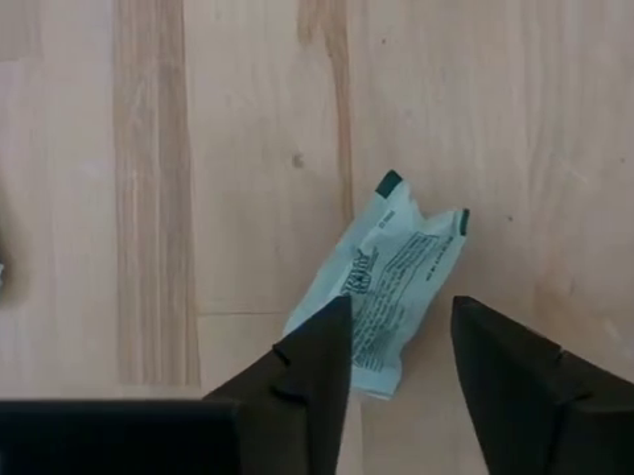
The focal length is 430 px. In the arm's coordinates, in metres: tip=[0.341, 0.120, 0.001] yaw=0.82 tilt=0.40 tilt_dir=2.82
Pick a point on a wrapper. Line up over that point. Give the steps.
Wrapper: at (377, 350)
Going straight down, the gripper lands at: (402, 313)
Error right in the picture ≈ -0.006 m
Error up in the picture ≈ -0.008 m
Picture right, in the arm's axes = (cos(yaw), sin(yaw)) = (cos(0.82), sin(0.82)) = (0.682, 0.731)
Picture up, in the arm's axes = (-sin(yaw), cos(yaw)) = (-0.731, 0.682)
Move = error right × picture right + error up × picture up = -0.006 × (0.682, 0.731) + (-0.008) × (-0.731, 0.682) = (0.002, -0.010) m
Goal = tip + move = (0.341, 0.120) + (0.002, -0.010) = (0.343, 0.110) m
Distance to move = √(0.002² + (-0.010)²) = 0.010 m
Lined up to begin with (within 0.02 m)? 0.010 < 0.02, so yes
